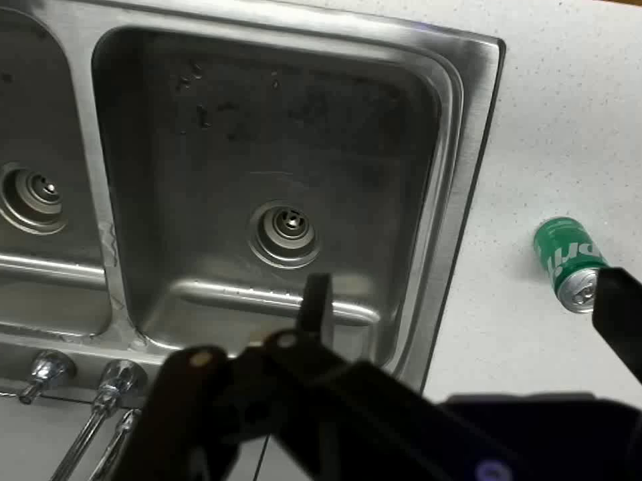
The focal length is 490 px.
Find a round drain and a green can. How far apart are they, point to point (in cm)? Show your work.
Round drain: pixel (27, 199), depth ≈ 75.0 cm
Green can: pixel (565, 248), depth ≈ 48.7 cm
Offset in the image plane ≈ 72.5 cm
Depth offset = 75.0 - 48.7 = 26.3 cm
Total distance = sqrt(offset in the image plane^2 + depth offset^2) = sqrt(72.5^2 + 26.3^2) = 77.1 cm
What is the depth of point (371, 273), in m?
0.73
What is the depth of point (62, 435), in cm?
69.8
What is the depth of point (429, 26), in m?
0.45
